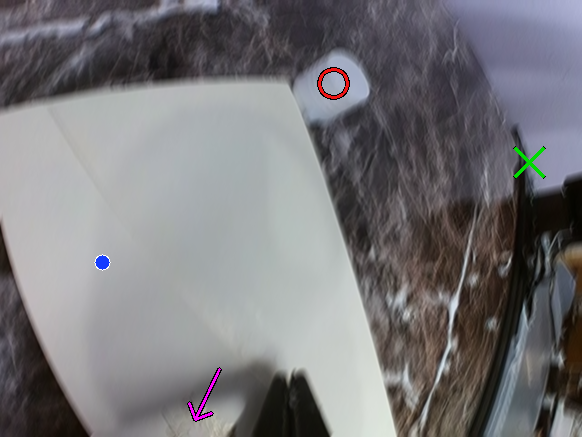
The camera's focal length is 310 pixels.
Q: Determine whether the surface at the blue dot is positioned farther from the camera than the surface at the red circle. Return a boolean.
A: False
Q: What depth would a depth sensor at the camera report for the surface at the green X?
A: The photo places the surface at the green X at a depth of 49.0 centimeters.
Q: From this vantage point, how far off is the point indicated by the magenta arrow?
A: The point indicated by the magenta arrow is at a depth of 7.6 centimeters.
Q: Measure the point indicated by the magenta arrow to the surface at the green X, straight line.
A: Taking depth into account, the point indicated by the magenta arrow and the surface at the green X are 69.2 centimeters apart.
